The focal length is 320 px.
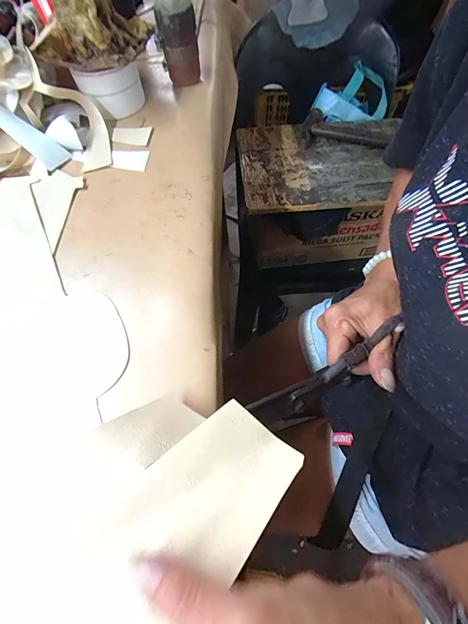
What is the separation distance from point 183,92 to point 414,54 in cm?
142.9

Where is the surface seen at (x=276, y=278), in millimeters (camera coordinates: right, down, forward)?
(105, -84, 782)

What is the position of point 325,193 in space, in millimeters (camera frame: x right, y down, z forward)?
(163, -210, 559)

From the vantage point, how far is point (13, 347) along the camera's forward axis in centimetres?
27.9

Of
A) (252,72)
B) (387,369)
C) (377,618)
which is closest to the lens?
(377,618)

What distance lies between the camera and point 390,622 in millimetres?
146

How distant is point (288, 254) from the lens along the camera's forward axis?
710 mm

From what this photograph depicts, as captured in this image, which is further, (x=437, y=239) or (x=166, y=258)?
(x=166, y=258)

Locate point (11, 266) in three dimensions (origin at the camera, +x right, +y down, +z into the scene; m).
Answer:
(-0.221, -0.045, 0.317)

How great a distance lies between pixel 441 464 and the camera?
28.1 cm

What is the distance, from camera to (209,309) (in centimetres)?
29.3

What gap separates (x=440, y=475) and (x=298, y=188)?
0.469 metres

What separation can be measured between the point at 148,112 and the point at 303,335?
1.247 feet

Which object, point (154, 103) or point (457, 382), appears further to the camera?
point (154, 103)

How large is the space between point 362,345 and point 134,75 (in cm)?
43.4

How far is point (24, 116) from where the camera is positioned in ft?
1.252

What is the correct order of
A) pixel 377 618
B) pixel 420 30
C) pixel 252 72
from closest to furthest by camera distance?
1. pixel 377 618
2. pixel 252 72
3. pixel 420 30

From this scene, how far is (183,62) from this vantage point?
0.435 metres

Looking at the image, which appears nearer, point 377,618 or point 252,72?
point 377,618

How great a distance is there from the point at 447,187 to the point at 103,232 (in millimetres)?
311

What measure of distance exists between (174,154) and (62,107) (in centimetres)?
17.6

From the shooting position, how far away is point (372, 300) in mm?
272

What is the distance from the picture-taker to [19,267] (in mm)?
318
